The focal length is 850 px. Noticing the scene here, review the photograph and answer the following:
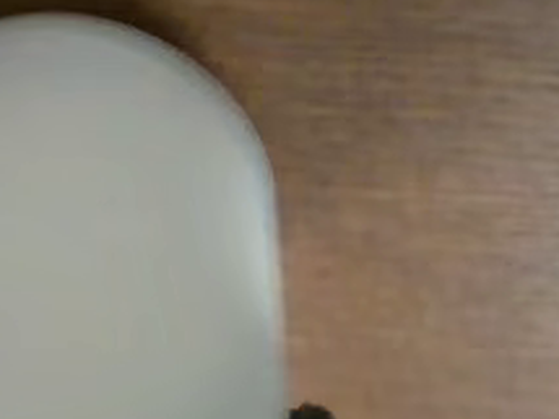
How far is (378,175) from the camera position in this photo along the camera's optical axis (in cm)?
13.1

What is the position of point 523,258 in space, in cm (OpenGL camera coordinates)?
(3.9, -0.8, -13.8)

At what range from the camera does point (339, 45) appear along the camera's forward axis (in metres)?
0.119

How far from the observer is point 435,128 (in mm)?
125

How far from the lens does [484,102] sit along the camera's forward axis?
123 mm

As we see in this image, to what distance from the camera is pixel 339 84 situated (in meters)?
0.123

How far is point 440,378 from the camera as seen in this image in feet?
0.501

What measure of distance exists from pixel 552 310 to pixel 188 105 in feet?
0.235

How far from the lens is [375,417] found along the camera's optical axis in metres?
0.159

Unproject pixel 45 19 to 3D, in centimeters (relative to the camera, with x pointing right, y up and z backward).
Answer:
(-3.3, 2.7, -11.7)

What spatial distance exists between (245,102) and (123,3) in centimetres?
2.3

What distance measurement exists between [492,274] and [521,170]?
0.066 ft

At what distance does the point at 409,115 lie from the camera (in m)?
0.125

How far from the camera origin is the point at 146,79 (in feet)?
0.369

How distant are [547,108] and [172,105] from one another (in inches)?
2.13

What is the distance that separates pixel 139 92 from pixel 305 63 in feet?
0.084

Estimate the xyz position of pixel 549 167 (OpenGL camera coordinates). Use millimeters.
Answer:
(41, 6, -128)
